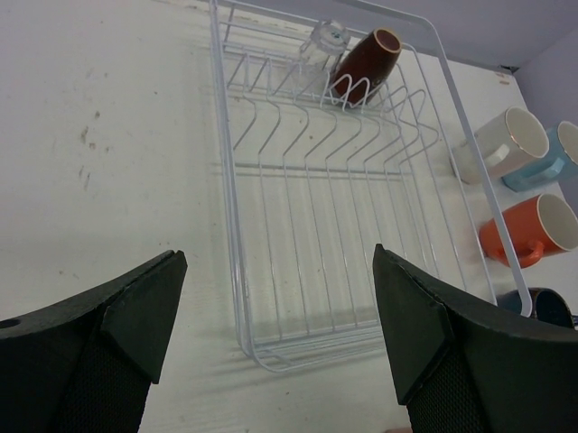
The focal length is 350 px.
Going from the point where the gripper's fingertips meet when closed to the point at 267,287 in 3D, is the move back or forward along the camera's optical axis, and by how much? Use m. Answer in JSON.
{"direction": "forward", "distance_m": 0.232}

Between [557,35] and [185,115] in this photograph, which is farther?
[557,35]

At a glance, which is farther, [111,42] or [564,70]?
[564,70]

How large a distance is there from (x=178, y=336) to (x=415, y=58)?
611mm

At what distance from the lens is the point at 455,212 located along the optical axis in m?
0.54

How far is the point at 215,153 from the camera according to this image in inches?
16.20

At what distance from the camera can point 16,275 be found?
0.30 metres

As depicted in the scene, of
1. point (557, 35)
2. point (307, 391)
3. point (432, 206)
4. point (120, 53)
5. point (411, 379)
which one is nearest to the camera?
point (411, 379)

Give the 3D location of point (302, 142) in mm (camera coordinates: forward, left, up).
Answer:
(467, -10, 101)

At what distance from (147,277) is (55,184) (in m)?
0.29

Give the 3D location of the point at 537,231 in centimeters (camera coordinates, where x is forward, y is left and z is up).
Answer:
(44.9, -31.4, -1.6)

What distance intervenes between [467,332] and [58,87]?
44.3 centimetres

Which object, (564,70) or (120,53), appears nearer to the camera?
(120,53)

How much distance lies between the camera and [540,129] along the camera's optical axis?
50.5 cm

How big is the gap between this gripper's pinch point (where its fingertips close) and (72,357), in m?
0.08

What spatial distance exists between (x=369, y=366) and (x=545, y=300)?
10.78 inches

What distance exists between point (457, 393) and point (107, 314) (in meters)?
0.09

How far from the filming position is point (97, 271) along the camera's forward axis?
32.3 cm

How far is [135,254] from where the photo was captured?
1.116ft

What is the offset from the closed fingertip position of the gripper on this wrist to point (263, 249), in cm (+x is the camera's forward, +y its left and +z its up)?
(24.5, 2.7, -0.9)

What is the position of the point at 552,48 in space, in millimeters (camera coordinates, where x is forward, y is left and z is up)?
(741, -548, 364)

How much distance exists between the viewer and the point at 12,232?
308 mm

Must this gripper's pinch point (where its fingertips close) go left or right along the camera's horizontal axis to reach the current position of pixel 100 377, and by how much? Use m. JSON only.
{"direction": "left", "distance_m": 0.040}

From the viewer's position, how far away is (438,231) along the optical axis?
50.7 cm

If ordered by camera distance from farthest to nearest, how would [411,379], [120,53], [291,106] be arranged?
[291,106] > [120,53] > [411,379]

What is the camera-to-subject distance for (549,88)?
0.74 metres

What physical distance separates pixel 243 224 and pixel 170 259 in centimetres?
25.7
